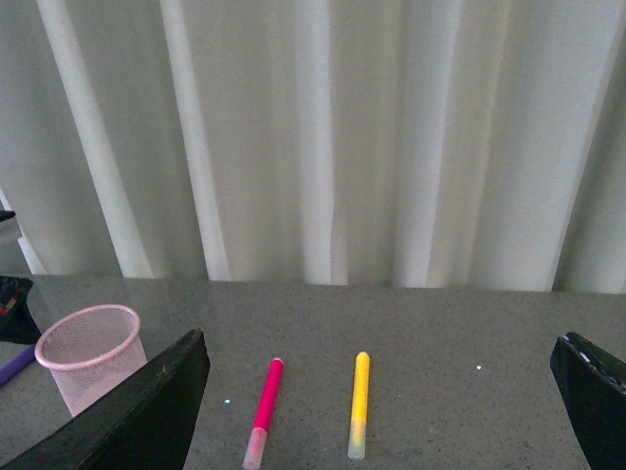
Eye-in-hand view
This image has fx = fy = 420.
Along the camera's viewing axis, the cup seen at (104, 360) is three hundred fifty-two millimetres out.
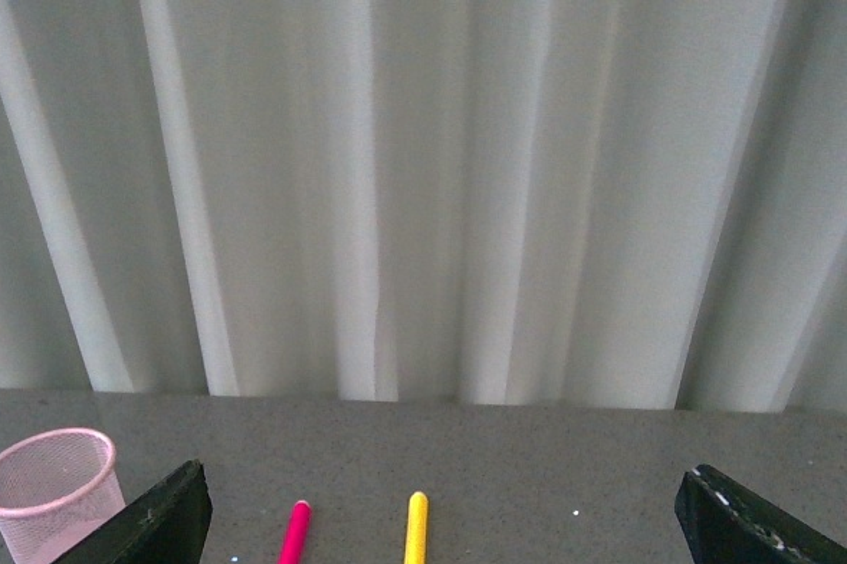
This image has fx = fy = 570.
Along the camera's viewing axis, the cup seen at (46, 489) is four hundred six millimetres out.
